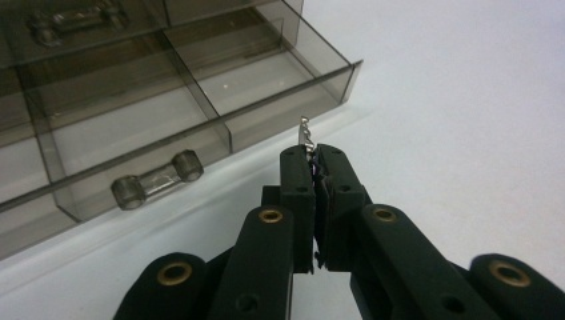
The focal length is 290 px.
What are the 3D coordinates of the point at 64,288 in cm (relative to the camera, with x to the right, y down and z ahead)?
(-8.5, 5.0, 11.2)

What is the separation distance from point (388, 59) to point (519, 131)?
0.10 m

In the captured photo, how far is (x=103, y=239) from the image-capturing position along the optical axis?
0.403 ft

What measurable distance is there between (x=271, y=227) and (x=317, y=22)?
0.661ft

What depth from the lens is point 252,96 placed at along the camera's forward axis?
0.572 feet

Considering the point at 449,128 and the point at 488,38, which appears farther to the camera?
the point at 488,38

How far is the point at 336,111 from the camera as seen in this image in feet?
0.58

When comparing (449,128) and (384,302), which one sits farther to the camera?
(449,128)

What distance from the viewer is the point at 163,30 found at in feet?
0.47

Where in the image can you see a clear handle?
(156, 180)

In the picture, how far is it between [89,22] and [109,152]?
0.06 metres

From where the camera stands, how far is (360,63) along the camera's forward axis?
5.96 inches

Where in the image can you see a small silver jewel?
(305, 132)

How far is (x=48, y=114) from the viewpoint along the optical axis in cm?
14.6

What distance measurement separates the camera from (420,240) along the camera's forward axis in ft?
0.21

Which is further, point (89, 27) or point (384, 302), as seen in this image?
point (89, 27)

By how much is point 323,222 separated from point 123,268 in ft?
0.29

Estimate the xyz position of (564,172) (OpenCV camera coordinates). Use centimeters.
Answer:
(16.4, 0.7, 16.7)

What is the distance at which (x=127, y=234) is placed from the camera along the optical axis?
0.12 meters
